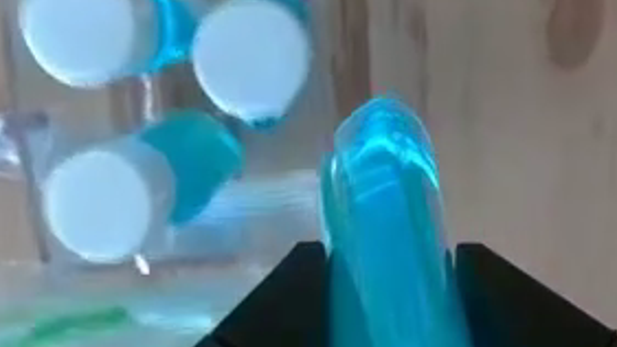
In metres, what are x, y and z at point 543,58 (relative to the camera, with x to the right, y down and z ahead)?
(0.075, -0.037, 0.226)

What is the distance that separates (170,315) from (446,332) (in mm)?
177

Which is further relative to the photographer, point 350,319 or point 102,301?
point 102,301

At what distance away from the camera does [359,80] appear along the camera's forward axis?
0.230 metres

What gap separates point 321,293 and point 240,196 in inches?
6.00

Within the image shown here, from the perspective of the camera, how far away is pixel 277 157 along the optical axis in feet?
0.771

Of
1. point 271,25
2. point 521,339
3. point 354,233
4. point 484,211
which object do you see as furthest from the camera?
point 484,211

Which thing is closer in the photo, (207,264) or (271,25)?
(271,25)

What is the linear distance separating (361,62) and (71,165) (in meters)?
0.112

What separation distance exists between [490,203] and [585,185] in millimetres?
31

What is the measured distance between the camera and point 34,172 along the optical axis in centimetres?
24.0

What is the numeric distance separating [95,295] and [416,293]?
18.2 cm

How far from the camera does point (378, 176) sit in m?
0.112

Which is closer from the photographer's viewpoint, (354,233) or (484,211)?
(354,233)

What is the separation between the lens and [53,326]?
0.251m

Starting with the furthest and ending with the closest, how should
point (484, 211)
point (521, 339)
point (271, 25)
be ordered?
point (484, 211) → point (271, 25) → point (521, 339)

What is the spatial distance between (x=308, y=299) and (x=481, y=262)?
0.028m

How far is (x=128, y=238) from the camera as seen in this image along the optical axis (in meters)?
0.145

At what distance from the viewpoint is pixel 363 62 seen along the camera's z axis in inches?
9.00

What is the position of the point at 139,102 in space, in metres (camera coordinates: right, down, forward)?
(-0.055, -0.023, 0.234)

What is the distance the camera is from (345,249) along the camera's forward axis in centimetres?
10.1

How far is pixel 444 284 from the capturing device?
0.312 ft

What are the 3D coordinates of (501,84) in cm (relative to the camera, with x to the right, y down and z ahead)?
(6.2, -2.9, 22.8)
